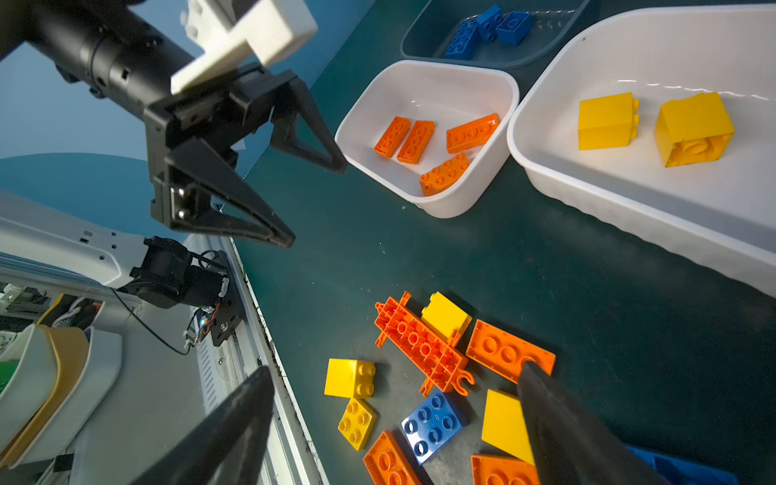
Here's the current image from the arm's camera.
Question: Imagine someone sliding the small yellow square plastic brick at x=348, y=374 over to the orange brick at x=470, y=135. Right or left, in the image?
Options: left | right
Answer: right

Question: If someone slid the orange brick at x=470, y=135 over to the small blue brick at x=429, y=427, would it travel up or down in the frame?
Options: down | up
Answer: down

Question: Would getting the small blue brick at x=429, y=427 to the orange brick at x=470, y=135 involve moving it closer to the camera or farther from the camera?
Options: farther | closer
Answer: farther

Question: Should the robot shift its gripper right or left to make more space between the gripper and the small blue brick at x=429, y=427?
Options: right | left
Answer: left

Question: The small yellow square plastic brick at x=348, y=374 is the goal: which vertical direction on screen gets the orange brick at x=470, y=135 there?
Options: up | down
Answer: down

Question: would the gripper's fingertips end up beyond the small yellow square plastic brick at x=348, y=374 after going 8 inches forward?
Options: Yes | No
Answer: Yes

